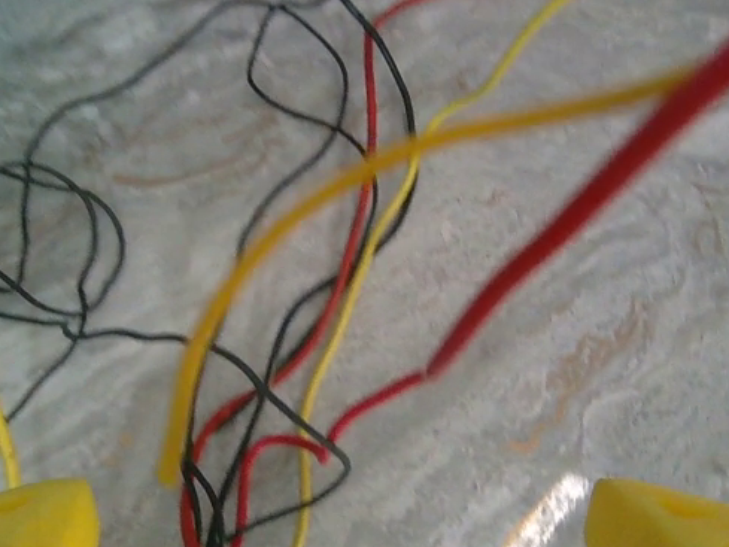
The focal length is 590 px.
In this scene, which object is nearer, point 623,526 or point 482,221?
point 623,526

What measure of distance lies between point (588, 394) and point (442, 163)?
0.319 ft

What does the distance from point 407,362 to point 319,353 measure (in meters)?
0.029

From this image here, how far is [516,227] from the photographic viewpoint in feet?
0.718

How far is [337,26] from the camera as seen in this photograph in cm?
23.2

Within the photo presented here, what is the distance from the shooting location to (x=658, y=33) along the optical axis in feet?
0.867

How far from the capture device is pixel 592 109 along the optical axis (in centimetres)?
24.0

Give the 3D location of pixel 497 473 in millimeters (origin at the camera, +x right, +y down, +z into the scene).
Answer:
(43, 64, 188)

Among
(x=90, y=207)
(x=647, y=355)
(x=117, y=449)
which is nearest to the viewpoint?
(x=117, y=449)

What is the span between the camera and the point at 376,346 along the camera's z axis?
194 millimetres

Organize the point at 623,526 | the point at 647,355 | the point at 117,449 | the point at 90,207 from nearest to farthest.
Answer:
the point at 623,526 < the point at 117,449 < the point at 90,207 < the point at 647,355

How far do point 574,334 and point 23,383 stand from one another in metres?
0.182

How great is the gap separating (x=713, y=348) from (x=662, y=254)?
3.9 centimetres

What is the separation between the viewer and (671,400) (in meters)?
0.209

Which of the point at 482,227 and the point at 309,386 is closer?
the point at 309,386

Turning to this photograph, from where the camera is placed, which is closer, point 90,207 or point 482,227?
point 90,207

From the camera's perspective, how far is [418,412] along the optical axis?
190 millimetres

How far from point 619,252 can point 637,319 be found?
0.026m

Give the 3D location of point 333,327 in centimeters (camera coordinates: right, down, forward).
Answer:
(-1.1, 1.8, 19.3)

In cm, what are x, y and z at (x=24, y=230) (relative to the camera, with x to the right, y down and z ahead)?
(-11.0, -1.4, 18.2)

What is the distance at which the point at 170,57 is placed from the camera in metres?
0.213

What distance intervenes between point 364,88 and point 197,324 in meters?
0.109

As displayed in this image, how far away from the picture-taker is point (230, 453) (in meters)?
0.174
